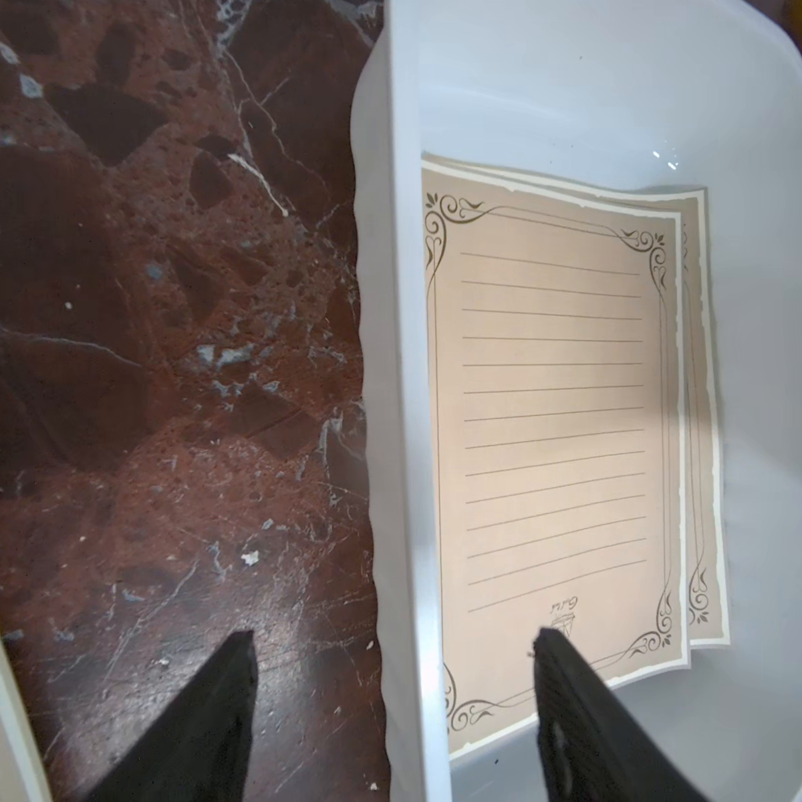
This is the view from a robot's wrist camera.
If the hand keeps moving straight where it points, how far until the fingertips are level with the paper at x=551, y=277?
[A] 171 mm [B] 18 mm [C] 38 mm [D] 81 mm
A

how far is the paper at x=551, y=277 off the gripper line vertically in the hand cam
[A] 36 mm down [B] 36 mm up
B

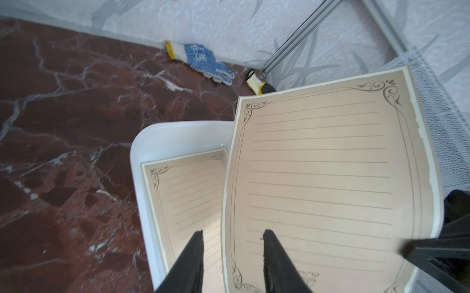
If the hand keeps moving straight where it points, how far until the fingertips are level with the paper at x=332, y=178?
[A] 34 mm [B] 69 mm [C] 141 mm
B

